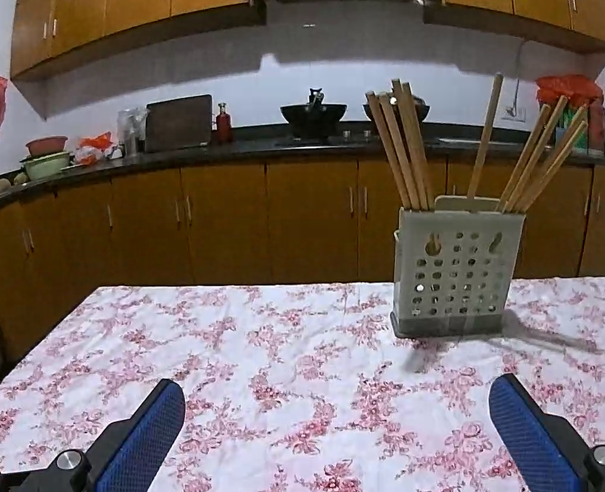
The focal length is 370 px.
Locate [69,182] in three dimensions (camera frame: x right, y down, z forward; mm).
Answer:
(-1182, -338, 1574)

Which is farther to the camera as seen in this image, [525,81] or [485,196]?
[525,81]

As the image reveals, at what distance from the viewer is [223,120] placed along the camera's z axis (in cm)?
193.9

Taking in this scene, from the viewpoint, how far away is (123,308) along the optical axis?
479 millimetres

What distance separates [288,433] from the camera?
0.262 metres

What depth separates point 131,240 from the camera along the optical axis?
5.385 feet

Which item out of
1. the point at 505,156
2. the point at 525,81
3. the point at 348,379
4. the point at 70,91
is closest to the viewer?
the point at 348,379

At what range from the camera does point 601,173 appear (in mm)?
1350

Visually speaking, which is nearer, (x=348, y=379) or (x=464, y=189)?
(x=348, y=379)

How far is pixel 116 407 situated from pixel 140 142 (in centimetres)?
204.3

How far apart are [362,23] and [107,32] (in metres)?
1.393

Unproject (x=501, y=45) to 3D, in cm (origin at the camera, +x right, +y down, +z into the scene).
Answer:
(113.5, -122.5, 171.4)

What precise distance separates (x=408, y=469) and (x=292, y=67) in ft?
6.656

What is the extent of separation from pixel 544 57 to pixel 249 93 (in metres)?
1.813

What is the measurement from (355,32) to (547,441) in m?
2.138

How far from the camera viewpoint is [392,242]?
1560mm

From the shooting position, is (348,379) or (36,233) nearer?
(348,379)

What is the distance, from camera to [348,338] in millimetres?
389

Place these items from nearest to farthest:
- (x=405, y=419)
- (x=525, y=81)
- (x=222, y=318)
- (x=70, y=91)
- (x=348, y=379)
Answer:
(x=405, y=419) < (x=348, y=379) < (x=222, y=318) < (x=525, y=81) < (x=70, y=91)

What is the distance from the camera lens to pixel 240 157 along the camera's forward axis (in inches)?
58.63

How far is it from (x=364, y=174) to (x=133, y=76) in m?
1.588

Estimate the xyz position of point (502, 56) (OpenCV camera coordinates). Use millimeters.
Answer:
(1147, -1155, 1735)

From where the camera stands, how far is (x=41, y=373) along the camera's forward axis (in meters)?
0.324
